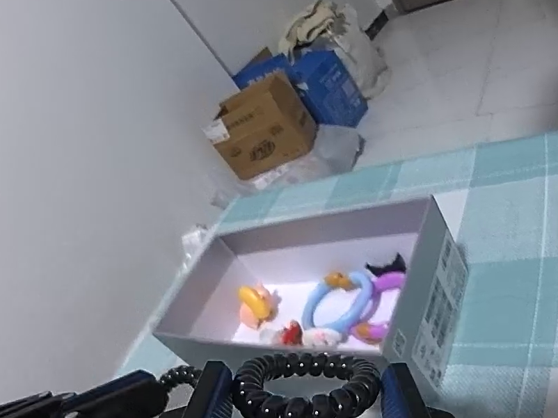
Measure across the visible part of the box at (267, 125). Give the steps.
True size ≈ 28.8 cm
Edges: (220, 155), (302, 104)
Apparent size = √((302 - 220)² + (155 - 104)²) = 97 px
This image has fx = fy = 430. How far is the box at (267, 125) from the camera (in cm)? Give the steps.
Distance from the camera = focal length · true size / apparent size = 430 · 28.8 / 97 = 127.7 cm
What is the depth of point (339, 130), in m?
1.30
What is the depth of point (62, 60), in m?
0.93
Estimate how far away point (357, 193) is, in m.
0.38
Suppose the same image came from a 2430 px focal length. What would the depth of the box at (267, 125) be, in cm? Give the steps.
Distance from the camera = focal length · true size / apparent size = 2430 · 28.8 / 97 = 721.5 cm
